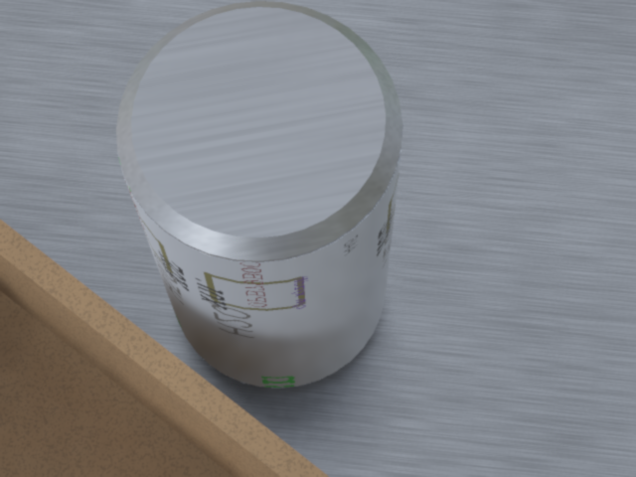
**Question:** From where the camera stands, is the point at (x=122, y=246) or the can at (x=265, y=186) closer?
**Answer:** The can at (x=265, y=186)

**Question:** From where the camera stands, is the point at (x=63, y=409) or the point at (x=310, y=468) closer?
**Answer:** The point at (x=310, y=468)

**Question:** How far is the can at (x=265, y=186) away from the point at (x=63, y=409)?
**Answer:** ~13.8 centimeters

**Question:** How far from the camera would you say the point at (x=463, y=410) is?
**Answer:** ~40.6 centimeters

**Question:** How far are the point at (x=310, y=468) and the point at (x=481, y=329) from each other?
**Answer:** ~10.7 centimeters

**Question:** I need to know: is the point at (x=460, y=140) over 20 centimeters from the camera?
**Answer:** Yes

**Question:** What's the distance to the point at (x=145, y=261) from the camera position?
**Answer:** ~42.4 centimeters

